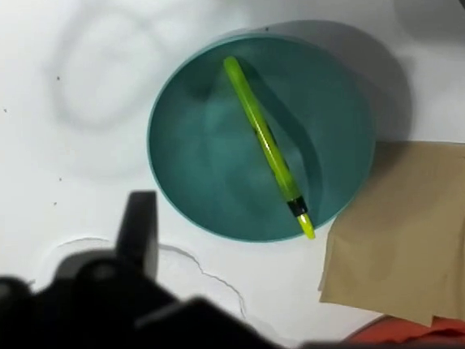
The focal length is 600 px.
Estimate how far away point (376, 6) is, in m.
0.462
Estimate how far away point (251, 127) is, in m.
0.504
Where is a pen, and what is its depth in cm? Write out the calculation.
Pixel: (264, 131)
Edge pixels: (228, 57), (312, 238)
Size in pixels = sqrt((312 - 228)**2 + (238 - 57)**2) = 200 px
True size ~ 15.9 cm
Depth = focal length * true size / size in pixels = 600 * 15.9 / 200 = 47.7 cm
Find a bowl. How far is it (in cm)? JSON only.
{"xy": [200, 152], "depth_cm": 50.7}
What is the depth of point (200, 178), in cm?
50.1
